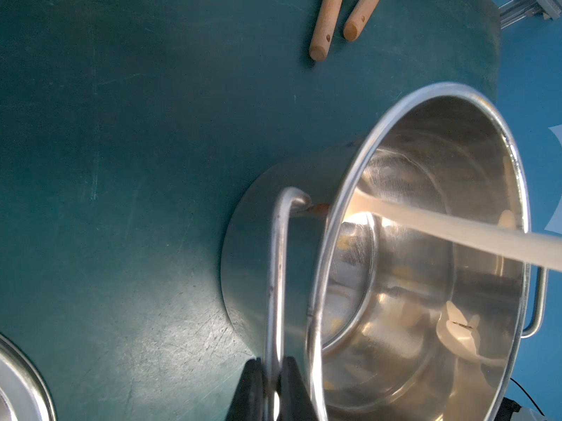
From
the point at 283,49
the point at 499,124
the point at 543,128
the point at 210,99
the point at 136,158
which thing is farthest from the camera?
the point at 543,128

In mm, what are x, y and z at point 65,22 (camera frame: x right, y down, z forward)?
(-163, -133, 178)

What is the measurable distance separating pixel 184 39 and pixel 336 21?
0.180 metres

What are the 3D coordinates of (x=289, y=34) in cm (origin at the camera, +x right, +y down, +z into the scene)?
(1.0, -18.8, 27.5)

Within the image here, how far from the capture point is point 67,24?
0.586 ft

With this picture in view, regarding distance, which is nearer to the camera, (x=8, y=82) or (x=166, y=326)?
(x=8, y=82)

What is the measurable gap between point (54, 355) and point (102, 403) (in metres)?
0.059

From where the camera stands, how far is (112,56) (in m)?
0.193

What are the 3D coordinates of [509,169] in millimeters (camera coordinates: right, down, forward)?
(166, -28, 176)

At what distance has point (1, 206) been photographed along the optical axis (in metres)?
0.164

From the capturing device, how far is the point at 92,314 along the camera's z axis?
0.194 m

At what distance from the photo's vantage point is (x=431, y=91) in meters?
0.117

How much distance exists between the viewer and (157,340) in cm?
22.1

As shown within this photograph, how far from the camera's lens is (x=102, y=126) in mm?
192

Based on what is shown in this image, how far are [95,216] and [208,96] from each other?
0.143 meters

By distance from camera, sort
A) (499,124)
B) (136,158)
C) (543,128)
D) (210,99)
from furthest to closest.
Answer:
1. (543,128)
2. (210,99)
3. (136,158)
4. (499,124)

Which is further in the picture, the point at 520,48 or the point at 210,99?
the point at 520,48

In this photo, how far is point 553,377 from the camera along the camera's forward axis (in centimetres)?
49.4

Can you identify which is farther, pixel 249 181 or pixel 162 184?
pixel 249 181

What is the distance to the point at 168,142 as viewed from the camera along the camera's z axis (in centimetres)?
21.7

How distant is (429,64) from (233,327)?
0.503m

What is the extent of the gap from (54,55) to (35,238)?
0.130 m

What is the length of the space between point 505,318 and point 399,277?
96 millimetres
